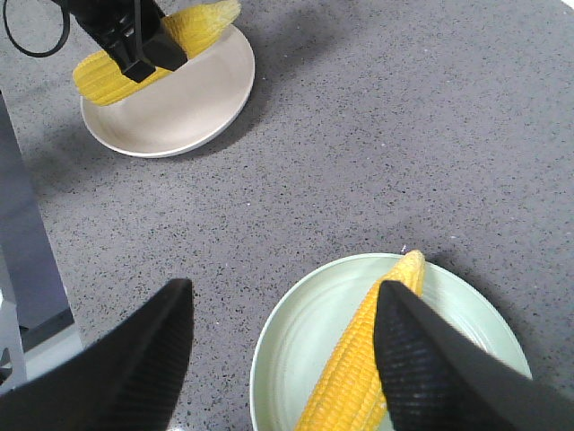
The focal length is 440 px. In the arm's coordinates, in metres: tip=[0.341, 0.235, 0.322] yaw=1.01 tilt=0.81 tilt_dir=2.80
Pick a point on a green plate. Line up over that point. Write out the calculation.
Green plate: pixel (303, 328)
Where the gripper would land: (344, 363)
Gap right in the image ≈ -0.033 m
Gap up in the image ≈ 0.029 m
Image right, in the arm's axes = (cos(yaw), sin(yaw)) = (cos(1.01), sin(1.01)) = (0.532, 0.847)
Image up, in the arm's axes = (-sin(yaw), cos(yaw)) = (-0.847, 0.532)
Move = gap right · image right + gap up · image up = -0.033 · (0.532, 0.847) + 0.029 · (-0.847, 0.532) = (-0.042, -0.013) m
New position = tip + move = (0.341, 0.235) + (-0.042, -0.013) = (0.299, 0.222) m
Distance to move = √((-0.042)² + (-0.013)²) = 0.044 m
Already lined up (within 0.02 m)? 0.044 ≥ 0.02, so no
